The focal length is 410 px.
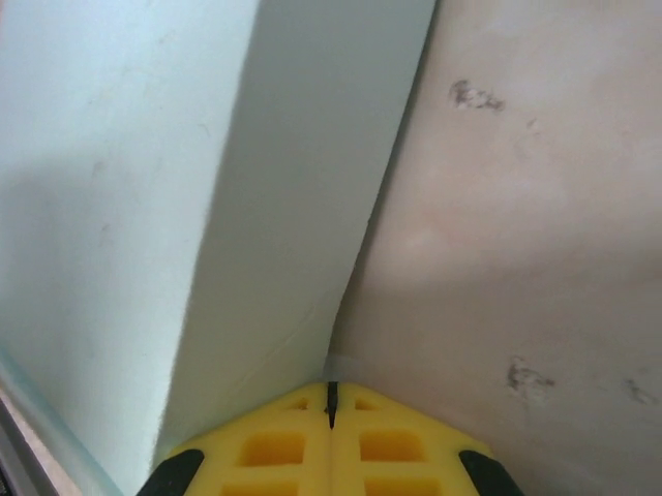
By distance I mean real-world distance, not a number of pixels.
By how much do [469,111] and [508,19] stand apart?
0.057 feet

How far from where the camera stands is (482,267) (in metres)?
0.077

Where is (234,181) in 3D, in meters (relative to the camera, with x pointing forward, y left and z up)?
(0.062, 0.015, 0.011)

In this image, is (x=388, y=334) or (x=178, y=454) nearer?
(x=178, y=454)

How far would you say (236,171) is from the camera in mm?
62

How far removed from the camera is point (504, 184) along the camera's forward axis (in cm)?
7.5

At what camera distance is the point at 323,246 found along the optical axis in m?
0.080

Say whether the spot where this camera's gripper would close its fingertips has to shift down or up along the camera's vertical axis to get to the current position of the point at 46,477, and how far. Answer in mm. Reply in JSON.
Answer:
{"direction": "down", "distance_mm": 102}

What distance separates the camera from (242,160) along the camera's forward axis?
0.062 metres

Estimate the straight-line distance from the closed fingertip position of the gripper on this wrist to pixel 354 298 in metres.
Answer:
0.025

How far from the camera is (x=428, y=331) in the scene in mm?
84

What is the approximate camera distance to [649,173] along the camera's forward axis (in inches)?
2.39

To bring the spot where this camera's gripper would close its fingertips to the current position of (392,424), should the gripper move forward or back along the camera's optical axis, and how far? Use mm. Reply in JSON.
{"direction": "back", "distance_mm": 22}

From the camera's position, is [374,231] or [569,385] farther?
[374,231]

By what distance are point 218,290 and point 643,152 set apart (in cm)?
6.9

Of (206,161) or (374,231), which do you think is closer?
(206,161)

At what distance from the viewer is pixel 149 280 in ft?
0.223

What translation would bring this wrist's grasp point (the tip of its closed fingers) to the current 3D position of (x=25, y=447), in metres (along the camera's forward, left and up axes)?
(0.187, 0.214, -0.101)

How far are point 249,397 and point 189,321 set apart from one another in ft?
0.077

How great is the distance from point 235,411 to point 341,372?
31 mm

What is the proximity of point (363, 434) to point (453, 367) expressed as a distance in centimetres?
2.3

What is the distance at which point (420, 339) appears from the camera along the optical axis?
3.34 inches

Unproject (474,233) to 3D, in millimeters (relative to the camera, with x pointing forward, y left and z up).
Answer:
(78, -28, 4)

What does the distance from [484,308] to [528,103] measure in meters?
0.038

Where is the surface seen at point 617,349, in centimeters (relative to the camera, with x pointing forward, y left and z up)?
(6.2, -4.4, -1.5)
